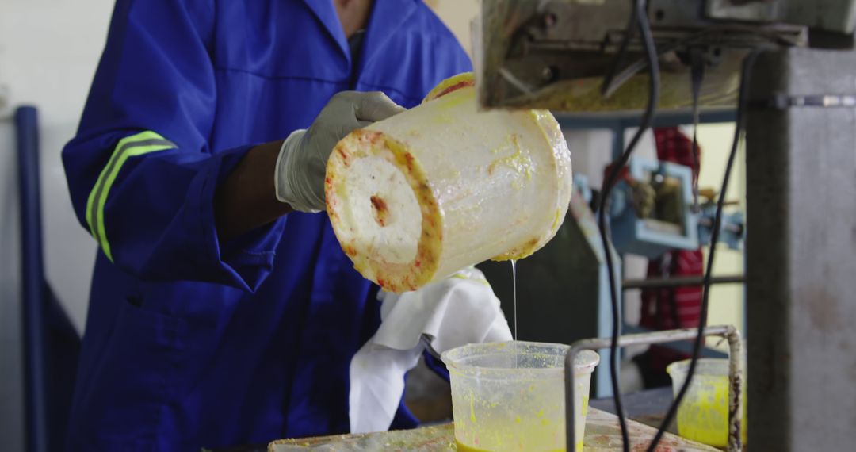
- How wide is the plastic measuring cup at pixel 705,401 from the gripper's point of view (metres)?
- 0.10 meters
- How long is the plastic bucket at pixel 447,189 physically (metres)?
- 0.21 meters
